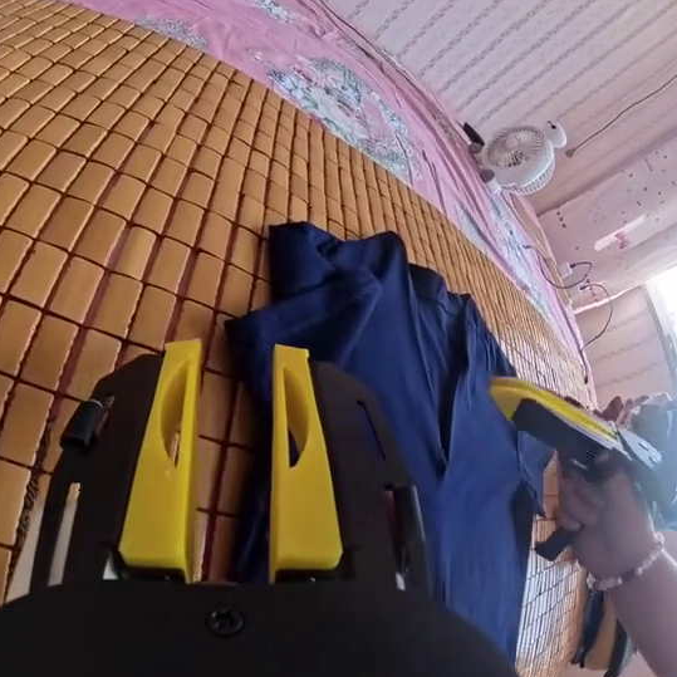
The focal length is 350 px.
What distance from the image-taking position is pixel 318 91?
0.476 meters

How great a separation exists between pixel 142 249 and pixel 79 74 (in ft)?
0.647

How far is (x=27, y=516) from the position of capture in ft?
0.317

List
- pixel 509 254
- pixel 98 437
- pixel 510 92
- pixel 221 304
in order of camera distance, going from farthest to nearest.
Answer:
pixel 510 92 → pixel 509 254 → pixel 221 304 → pixel 98 437

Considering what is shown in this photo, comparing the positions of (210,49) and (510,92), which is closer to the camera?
(210,49)

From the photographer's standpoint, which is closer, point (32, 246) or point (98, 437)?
point (98, 437)

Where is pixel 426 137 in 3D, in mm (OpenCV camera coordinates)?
(221, -445, 736)

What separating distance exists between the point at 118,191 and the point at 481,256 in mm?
591

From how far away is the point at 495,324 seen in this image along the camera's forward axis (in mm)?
531

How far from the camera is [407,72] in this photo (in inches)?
42.56

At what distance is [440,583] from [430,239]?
401mm

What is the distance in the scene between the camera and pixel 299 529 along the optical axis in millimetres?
65

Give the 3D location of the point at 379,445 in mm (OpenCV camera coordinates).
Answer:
(11, 27, 88)

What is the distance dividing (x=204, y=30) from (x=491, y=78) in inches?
55.25

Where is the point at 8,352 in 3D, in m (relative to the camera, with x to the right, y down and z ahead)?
(-0.148, 0.006, 0.113)

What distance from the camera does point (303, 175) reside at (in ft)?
1.093

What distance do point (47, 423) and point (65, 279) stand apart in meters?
0.076

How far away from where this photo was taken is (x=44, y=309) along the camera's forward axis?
0.131 meters

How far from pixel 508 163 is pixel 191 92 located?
92.3 cm

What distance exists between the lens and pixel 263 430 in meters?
0.196

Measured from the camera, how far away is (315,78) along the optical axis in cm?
49.7

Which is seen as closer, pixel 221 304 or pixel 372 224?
pixel 221 304

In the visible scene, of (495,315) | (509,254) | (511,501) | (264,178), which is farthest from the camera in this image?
(509,254)
